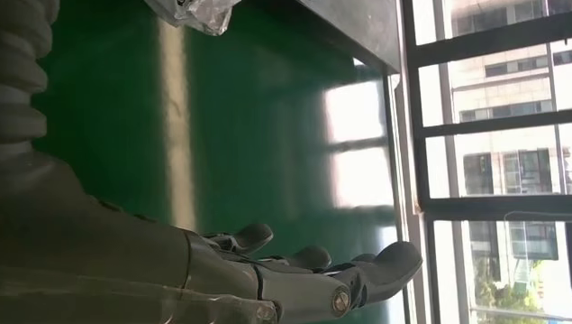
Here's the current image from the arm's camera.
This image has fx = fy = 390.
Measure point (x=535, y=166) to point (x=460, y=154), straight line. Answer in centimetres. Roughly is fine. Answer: 51 cm
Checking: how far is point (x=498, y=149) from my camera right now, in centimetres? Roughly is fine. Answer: 270 cm
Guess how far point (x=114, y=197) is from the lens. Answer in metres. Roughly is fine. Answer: 0.36 m
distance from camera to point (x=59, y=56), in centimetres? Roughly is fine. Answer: 32 cm
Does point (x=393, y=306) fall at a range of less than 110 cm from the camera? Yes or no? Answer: yes
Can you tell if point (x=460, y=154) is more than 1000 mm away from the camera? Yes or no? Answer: yes
